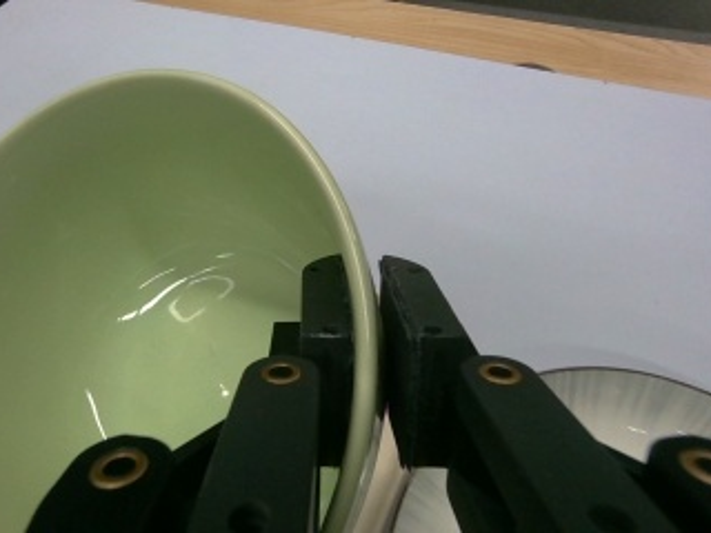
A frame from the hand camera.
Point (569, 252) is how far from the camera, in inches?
10.8

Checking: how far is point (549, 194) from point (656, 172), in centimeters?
6.5

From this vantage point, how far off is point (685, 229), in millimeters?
279

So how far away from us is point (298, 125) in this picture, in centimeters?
34.9

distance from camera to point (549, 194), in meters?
0.298

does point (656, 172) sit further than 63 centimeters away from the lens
no

